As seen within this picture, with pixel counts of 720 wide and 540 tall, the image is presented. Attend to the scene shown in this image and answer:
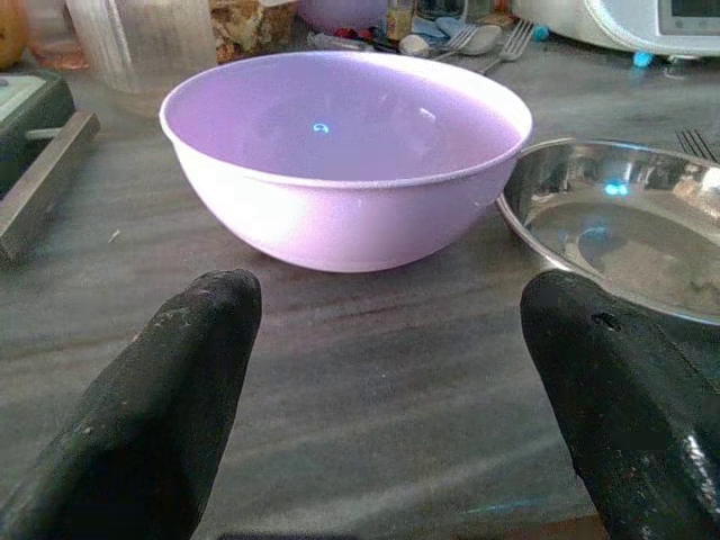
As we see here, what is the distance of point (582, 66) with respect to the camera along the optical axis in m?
0.468

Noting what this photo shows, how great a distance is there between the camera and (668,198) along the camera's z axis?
22.7 cm

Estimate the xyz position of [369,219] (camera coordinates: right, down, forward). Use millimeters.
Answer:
(2, -15, 134)

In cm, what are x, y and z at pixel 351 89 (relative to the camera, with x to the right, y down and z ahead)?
(-0.6, -9.3, 23.3)

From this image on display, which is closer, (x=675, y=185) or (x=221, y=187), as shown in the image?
(x=221, y=187)

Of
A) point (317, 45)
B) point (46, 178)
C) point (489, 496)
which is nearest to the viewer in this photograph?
point (489, 496)

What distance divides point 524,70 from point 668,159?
0.261 m

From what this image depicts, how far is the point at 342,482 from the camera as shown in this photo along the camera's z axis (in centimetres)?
12.6

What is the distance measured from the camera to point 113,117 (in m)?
0.317

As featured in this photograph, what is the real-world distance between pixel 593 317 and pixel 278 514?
9.2 cm

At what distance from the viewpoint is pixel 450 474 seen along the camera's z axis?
0.422 ft

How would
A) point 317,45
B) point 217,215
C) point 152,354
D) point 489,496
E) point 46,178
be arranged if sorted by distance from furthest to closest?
1. point 317,45
2. point 46,178
3. point 217,215
4. point 489,496
5. point 152,354

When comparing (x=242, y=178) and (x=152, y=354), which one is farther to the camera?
(x=242, y=178)

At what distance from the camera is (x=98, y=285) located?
183 mm

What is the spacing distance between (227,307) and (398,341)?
0.307 ft

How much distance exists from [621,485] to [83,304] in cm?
18.3

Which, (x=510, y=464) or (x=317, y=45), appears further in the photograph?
(x=317, y=45)

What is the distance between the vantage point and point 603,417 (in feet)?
0.228

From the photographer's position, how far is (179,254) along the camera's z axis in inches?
7.88

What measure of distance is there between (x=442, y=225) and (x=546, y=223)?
8.6 cm

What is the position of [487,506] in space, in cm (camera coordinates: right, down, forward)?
(3.4, 6.4, 12.3)

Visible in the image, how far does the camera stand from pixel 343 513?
0.119m
